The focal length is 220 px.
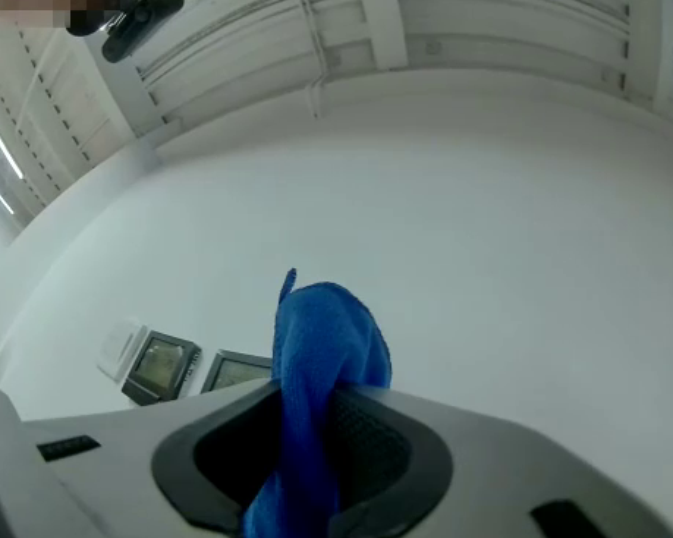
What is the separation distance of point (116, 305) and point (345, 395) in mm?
456

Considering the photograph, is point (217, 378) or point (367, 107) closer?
point (217, 378)

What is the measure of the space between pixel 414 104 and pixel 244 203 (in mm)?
753

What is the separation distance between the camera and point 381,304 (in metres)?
0.20

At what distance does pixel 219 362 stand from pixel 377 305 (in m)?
0.16

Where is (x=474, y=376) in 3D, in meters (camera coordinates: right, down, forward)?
(0.104, 0.078, 0.143)

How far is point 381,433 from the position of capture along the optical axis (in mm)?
67

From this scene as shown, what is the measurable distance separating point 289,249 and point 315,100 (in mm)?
865

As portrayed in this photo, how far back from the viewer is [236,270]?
0.944 ft

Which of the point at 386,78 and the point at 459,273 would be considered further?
the point at 386,78

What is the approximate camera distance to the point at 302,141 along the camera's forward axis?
622 mm

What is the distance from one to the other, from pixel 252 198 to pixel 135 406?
15.99 inches

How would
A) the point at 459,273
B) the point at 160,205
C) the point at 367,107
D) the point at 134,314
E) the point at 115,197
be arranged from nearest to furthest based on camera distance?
the point at 459,273 → the point at 134,314 → the point at 160,205 → the point at 367,107 → the point at 115,197

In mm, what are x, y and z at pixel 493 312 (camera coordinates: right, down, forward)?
(137, 37, 173)

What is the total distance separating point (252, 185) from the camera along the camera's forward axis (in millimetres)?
475

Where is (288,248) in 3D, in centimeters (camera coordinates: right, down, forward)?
(-6.6, -2.8, 29.6)

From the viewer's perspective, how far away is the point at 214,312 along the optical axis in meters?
0.24

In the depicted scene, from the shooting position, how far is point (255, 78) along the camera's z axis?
114.8cm

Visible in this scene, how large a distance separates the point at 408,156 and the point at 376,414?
46.9 cm

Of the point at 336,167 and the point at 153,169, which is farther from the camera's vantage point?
the point at 153,169

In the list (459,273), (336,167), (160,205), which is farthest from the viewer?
(160,205)

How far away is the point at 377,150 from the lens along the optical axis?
0.47m

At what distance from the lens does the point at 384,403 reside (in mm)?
80
